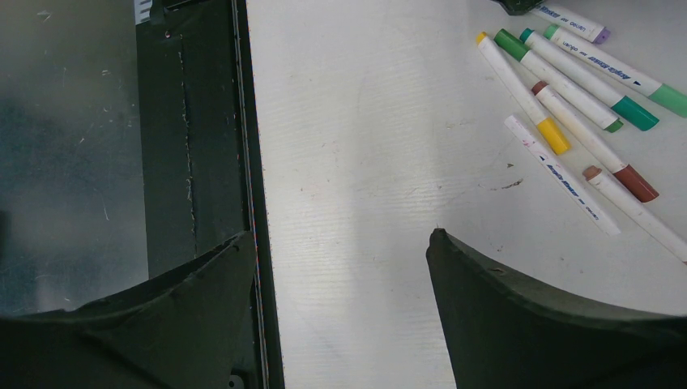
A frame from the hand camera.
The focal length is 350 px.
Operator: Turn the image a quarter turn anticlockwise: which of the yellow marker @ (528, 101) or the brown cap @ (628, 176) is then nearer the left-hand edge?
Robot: The yellow marker
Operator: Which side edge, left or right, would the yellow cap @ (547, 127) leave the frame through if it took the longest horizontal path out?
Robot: Left
